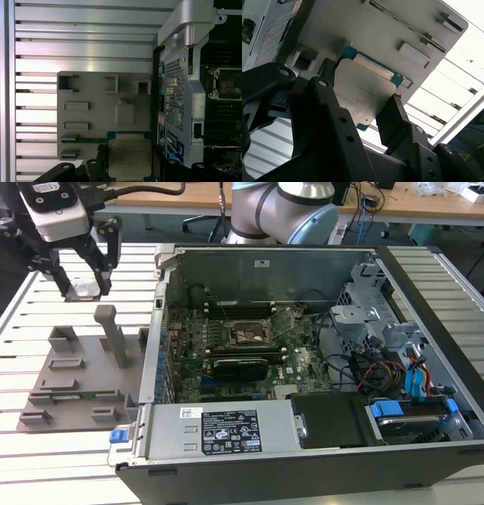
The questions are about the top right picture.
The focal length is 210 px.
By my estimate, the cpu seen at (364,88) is 0.141 metres from the camera.
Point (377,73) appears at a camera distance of 0.138 metres.
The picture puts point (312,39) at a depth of 0.329 metres.
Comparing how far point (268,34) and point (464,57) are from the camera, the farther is point (464,57).
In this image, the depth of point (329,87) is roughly 0.108 metres.
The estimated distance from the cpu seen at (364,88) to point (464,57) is 0.285 metres.
